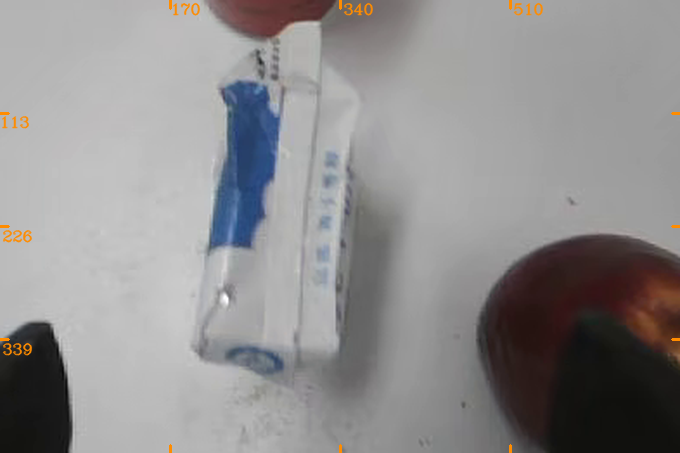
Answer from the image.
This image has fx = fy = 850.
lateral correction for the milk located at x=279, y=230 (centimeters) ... 0.7 to the left
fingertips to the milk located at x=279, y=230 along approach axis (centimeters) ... 5.6
